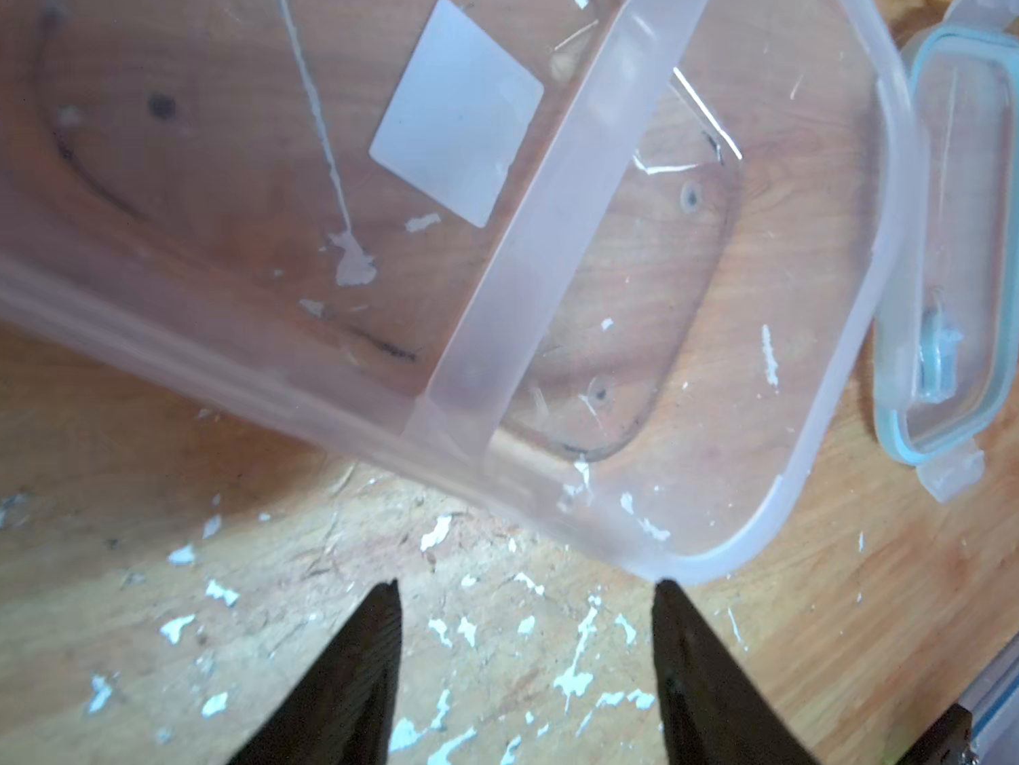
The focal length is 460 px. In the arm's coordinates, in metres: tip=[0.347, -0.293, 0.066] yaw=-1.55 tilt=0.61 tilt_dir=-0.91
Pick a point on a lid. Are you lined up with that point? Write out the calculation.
Lid: pixel (954, 299)
Going straight down, the gripper lands at: (444, 510)
Offset right in the picture: about 0.316 m
Offset up in the picture: about 0.053 m
Picture right, in the arm's axes = (cos(yaw), sin(yaw)) = (cos(-1.55), sin(-1.55)) = (0.021, -1.000)
Picture up, in the arm's axes = (-sin(yaw), cos(yaw)) = (1.000, 0.021)
Move = offset right * picture right + offset up * picture up = 0.316 * (0.021, -1.000) + 0.053 * (1.000, 0.021) = (0.060, -0.315) m
Target = tip + move = (0.347, -0.293) + (0.060, -0.315) = (0.407, -0.608) m
Length of the move = sqrt(0.060^2 + (-0.315)^2) = 0.321 m
Lined up (within 0.02 m)? 0.321 >= 0.02, so no
